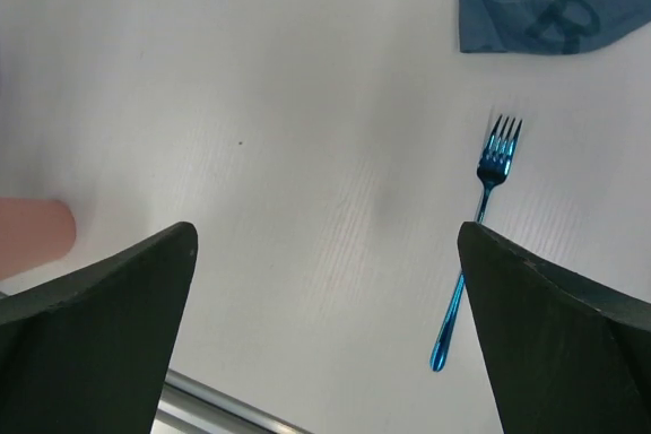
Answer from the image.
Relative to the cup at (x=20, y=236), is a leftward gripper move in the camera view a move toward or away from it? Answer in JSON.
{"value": "toward"}
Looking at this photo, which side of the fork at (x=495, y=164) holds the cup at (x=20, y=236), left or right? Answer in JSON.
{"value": "left"}
